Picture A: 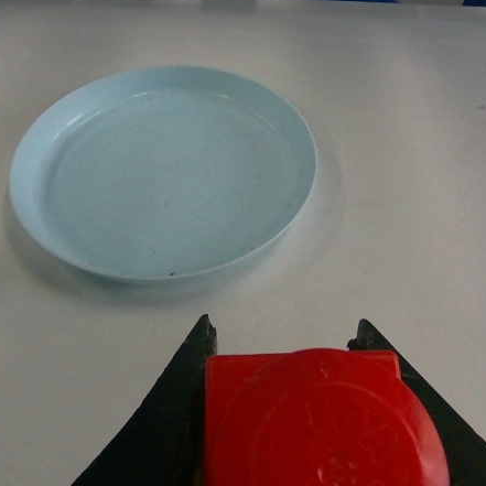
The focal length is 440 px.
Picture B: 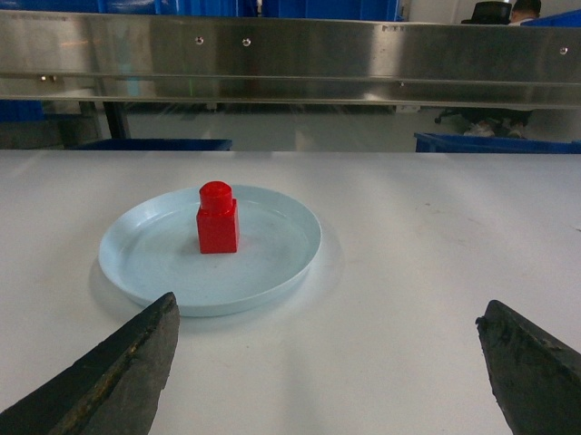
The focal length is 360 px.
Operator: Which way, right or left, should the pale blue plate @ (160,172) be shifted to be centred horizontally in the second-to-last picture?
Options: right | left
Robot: right
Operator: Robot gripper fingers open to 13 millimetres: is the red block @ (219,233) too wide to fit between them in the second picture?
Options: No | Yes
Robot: Yes
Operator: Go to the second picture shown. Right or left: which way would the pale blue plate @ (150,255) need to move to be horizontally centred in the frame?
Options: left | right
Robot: right
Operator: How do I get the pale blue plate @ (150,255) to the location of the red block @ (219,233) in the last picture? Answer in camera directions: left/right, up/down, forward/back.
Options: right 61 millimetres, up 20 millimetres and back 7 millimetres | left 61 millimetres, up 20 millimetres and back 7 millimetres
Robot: right 61 millimetres, up 20 millimetres and back 7 millimetres
